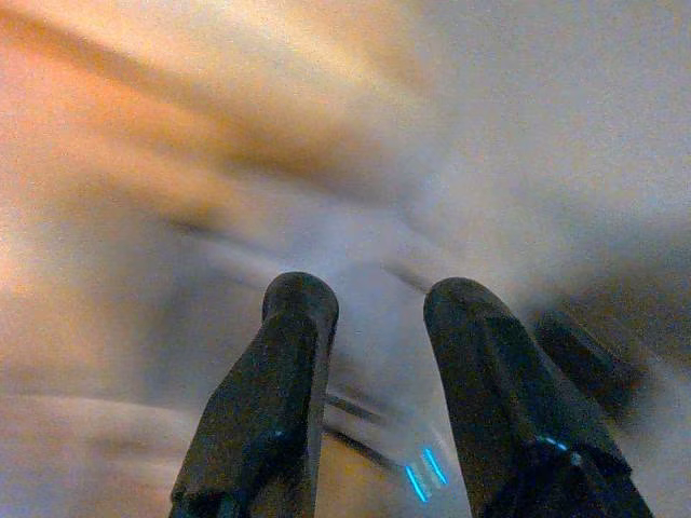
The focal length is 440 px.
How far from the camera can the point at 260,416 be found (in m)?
0.06

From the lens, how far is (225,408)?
6.4 cm

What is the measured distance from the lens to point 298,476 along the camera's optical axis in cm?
6.1

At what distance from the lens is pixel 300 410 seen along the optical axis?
62 mm

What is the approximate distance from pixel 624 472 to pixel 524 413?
15mm

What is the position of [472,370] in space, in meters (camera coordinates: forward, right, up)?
(0.073, 0.020, -0.018)

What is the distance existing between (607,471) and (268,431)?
46 millimetres

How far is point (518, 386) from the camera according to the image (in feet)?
0.21

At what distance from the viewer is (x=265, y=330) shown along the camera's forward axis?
0.250 ft

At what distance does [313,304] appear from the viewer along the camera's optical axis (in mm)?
90

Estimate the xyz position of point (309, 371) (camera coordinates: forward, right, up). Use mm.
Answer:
(68, -7, -17)

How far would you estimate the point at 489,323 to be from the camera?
0.250ft

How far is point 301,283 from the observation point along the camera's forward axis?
99 millimetres

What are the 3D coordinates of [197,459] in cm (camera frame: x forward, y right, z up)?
(6.0, -2.1, -2.7)
